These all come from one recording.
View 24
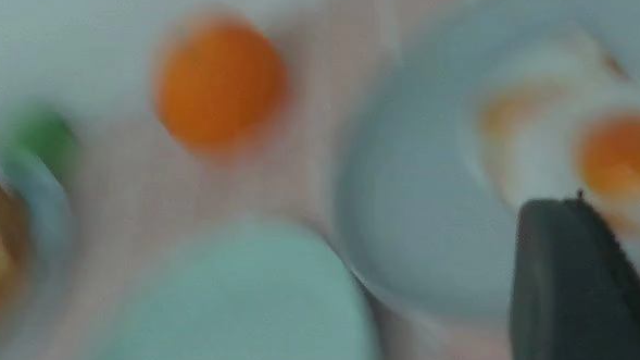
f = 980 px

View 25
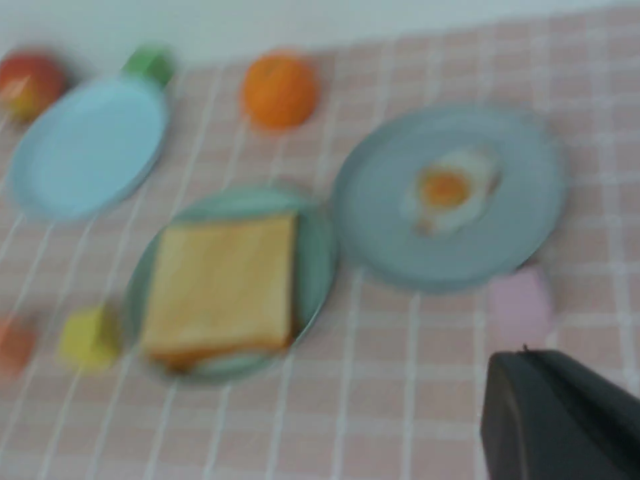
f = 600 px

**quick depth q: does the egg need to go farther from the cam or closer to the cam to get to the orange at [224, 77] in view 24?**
Farther

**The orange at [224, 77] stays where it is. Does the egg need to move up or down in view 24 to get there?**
Up

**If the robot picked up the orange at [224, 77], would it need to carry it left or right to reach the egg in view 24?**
Right

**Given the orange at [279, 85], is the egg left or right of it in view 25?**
Right

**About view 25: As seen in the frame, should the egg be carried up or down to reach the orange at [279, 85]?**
Up

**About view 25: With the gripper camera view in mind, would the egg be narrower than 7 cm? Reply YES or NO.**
NO

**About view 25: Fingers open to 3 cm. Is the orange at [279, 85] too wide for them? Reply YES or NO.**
YES

